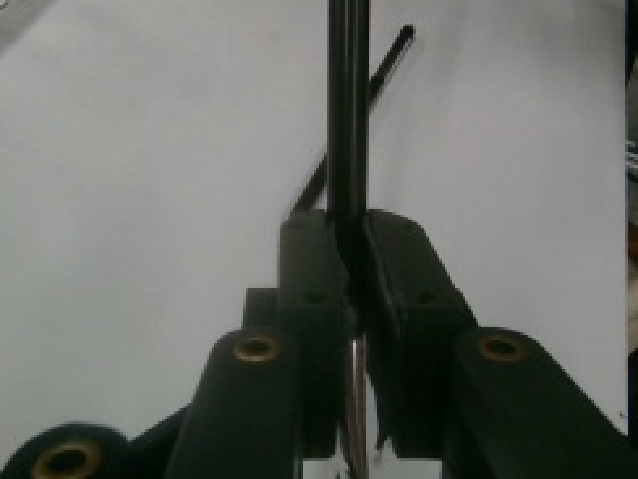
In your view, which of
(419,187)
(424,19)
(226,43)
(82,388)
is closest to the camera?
(82,388)

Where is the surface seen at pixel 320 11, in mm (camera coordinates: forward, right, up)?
(316, 1, 128)

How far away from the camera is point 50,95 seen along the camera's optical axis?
24.6 cm

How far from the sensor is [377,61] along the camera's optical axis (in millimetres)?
301

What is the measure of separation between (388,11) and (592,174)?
0.473 ft

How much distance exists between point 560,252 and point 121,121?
20.2 cm

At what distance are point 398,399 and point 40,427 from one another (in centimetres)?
14.3

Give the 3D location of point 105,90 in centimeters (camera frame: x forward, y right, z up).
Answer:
(25.4, -9.8, 6.9)

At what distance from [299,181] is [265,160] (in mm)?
18

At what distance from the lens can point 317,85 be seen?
282 mm

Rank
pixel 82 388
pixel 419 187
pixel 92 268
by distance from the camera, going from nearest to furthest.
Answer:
1. pixel 82 388
2. pixel 92 268
3. pixel 419 187

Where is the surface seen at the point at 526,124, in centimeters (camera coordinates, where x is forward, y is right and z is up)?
(29.6, 10.7, 6.0)

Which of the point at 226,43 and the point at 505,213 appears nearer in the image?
the point at 505,213

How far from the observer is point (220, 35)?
0.289 meters

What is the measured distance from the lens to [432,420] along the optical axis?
0.074m

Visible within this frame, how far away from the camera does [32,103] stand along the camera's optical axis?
0.241m

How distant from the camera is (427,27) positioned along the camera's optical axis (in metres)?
0.326

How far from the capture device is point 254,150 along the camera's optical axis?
0.251 m

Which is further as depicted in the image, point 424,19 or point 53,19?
point 424,19

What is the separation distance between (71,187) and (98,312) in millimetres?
57

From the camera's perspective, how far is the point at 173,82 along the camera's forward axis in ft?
0.869

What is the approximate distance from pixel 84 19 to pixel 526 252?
240 mm

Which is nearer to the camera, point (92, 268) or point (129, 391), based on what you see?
point (129, 391)
